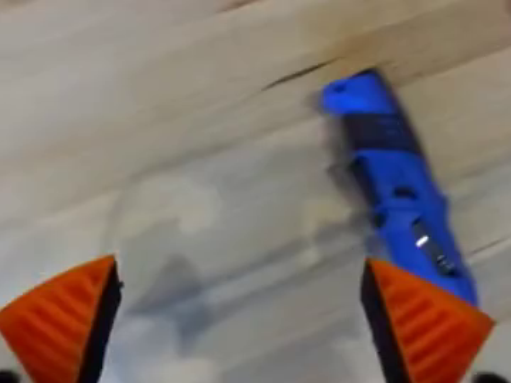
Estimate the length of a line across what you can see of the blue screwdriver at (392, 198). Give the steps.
Actual size ≈ 4.9 cm
Opposite edges: (366, 210), (433, 180)
Size in the image = √((433 - 366)² + (210 - 180)²) = 73 px
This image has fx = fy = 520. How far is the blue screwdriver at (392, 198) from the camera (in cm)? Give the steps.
Depth = focal length × actual size / size in the image = 520 × 4.9 / 73 = 34.9 cm
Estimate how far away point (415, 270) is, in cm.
36.3
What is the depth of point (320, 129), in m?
0.385
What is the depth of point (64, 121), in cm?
35.8
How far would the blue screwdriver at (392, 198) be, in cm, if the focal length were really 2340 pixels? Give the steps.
Depth = focal length × actual size / size in the image = 2340 × 4.9 / 73 = 157.1 cm
